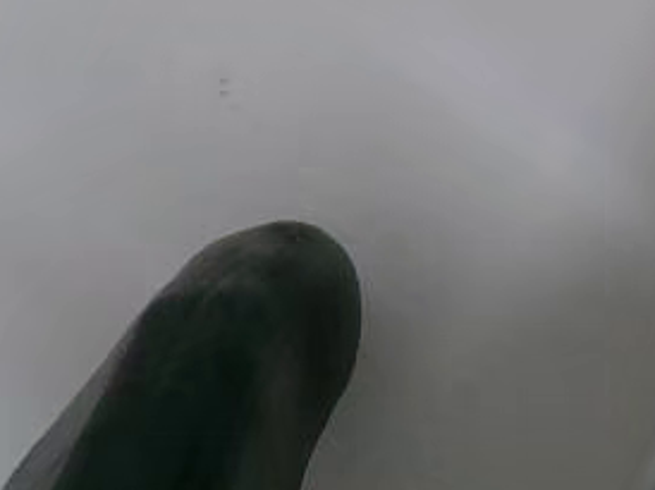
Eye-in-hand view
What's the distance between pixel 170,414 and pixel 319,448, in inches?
~1.5 inches

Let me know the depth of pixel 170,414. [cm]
~6.7 centimeters

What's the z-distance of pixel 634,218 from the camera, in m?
~0.109 meters

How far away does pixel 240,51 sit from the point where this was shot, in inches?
~6.0 inches

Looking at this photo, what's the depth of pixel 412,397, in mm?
~105 millimeters

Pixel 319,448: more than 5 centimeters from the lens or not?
Yep

